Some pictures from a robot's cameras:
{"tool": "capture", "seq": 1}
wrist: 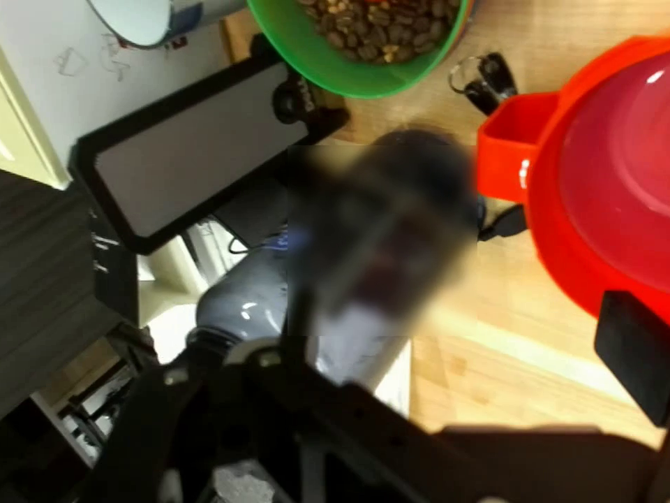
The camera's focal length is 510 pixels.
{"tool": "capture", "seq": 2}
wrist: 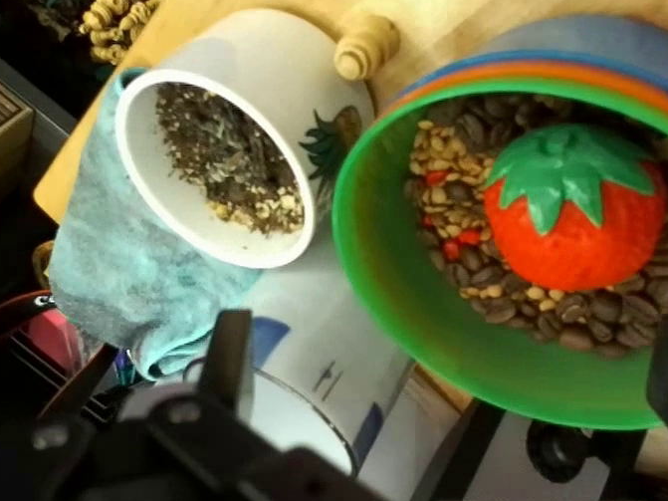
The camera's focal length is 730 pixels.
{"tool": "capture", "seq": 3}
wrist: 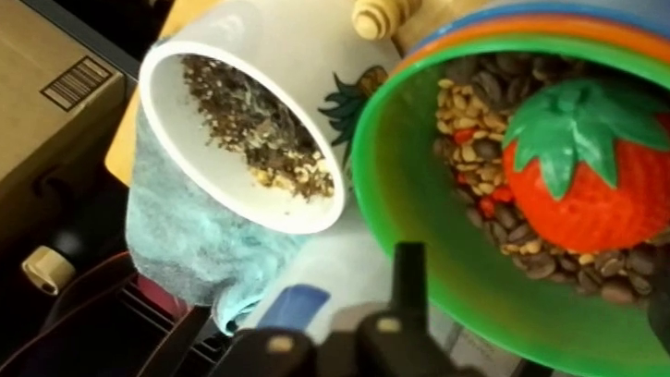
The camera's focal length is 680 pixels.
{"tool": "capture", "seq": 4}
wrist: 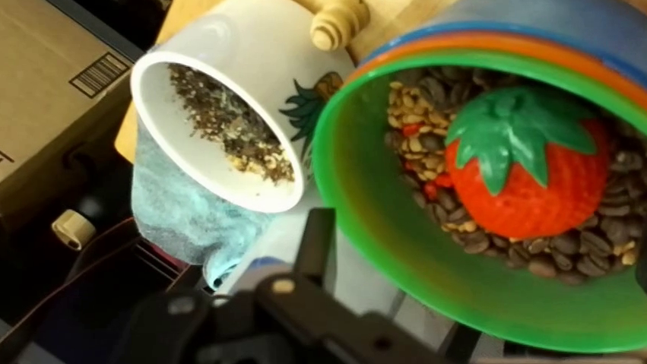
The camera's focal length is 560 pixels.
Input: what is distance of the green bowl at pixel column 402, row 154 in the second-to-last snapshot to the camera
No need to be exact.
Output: 8 inches
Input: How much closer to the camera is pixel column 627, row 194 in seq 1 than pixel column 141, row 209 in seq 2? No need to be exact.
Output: 3 inches
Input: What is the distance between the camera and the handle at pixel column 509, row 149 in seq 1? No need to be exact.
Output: 8 inches
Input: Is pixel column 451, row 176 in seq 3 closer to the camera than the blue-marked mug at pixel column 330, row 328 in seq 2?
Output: yes
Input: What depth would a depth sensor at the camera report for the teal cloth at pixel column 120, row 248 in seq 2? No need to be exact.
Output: 15 inches
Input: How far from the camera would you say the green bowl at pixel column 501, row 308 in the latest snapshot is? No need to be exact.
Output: 8 inches
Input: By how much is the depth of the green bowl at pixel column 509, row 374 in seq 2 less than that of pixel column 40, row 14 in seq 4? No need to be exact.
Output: 25 inches
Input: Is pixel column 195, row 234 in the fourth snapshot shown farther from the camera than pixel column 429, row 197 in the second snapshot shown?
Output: yes
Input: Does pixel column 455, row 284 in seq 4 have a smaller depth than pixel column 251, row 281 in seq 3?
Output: yes
